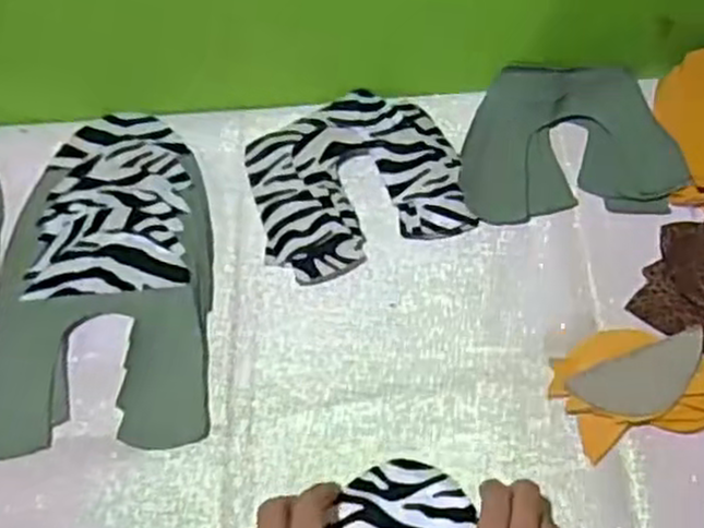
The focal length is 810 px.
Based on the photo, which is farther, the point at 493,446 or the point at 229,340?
the point at 229,340

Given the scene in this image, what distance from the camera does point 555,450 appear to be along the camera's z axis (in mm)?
551

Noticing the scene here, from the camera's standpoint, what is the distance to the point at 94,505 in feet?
1.907

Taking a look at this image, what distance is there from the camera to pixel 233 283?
0.646 meters

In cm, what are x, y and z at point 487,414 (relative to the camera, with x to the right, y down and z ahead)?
(9.6, 10.4, 57.1)

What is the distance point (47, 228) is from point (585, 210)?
42.2 centimetres

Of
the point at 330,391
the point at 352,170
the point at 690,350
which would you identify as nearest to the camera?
the point at 690,350

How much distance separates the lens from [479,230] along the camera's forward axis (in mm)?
635

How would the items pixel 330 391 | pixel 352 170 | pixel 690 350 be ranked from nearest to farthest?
pixel 690 350
pixel 330 391
pixel 352 170

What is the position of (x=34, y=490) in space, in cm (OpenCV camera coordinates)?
(-19.8, 14.3, 59.3)

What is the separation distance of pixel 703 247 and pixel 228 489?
383mm

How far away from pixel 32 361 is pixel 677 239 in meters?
0.483

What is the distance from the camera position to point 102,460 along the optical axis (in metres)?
0.593

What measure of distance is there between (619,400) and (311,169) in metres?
0.305

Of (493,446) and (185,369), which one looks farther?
(185,369)

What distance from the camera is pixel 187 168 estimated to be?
27.55 inches

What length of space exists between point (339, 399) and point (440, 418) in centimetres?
7.3

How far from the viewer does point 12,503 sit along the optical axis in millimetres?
590

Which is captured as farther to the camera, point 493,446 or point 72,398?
point 72,398

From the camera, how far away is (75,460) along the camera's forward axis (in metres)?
0.599

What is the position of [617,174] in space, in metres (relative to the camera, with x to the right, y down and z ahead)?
(0.220, -0.074, 0.639)

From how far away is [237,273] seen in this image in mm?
648

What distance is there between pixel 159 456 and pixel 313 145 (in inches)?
10.22
